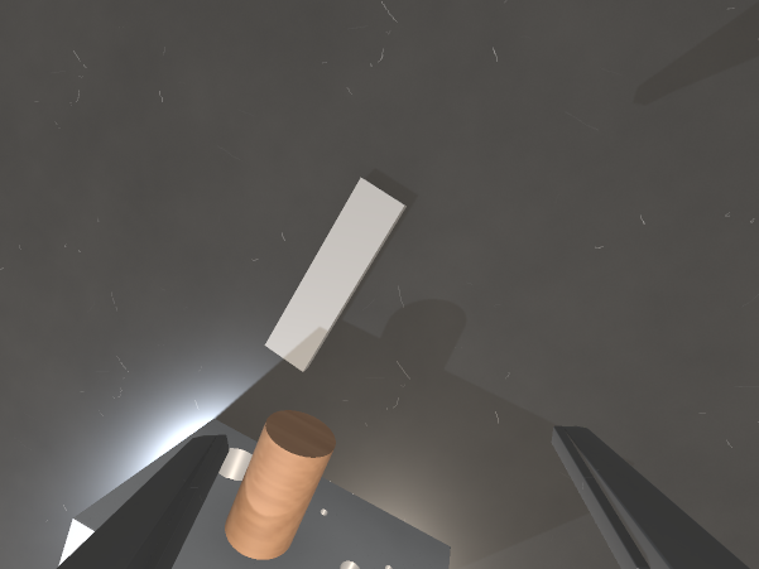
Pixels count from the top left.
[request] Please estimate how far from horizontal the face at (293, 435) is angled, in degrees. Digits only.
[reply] 90
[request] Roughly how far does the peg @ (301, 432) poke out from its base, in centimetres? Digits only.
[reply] 6
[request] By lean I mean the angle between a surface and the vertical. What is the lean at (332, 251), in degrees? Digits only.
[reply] 90
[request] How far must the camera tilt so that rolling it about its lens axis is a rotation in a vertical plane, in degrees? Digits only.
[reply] 76
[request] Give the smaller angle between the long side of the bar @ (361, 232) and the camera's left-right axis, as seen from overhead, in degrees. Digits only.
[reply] 58
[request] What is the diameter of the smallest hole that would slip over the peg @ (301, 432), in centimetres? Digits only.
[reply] 3
